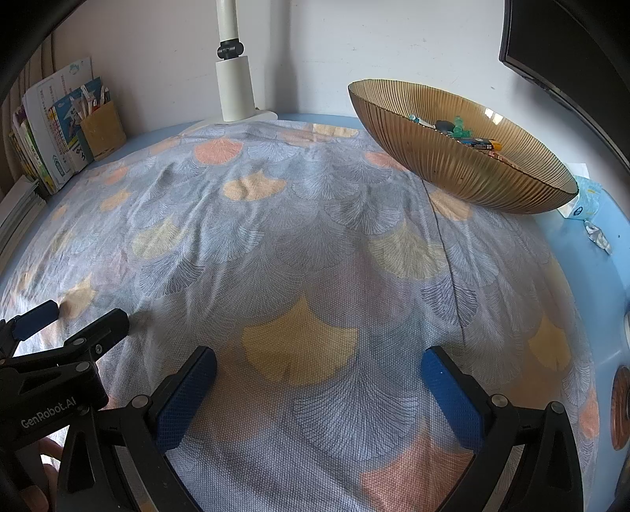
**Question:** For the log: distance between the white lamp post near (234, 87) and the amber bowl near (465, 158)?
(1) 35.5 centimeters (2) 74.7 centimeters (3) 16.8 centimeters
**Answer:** (1) 35.5 centimeters

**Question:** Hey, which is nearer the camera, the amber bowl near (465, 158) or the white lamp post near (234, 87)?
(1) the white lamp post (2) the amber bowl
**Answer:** (2) the amber bowl

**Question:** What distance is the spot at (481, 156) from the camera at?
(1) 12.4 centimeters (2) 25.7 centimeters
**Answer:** (1) 12.4 centimeters

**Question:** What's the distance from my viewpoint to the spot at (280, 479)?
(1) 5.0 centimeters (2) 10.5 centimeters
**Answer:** (2) 10.5 centimeters

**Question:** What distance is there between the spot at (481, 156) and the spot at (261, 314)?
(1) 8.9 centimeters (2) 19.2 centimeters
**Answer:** (2) 19.2 centimeters

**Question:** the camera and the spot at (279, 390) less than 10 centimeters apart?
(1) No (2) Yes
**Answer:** (1) No

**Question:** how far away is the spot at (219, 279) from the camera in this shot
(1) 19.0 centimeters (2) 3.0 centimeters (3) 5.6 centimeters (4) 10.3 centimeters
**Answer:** (1) 19.0 centimeters

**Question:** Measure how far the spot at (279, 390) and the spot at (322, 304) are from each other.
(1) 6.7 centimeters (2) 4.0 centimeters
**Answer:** (1) 6.7 centimeters

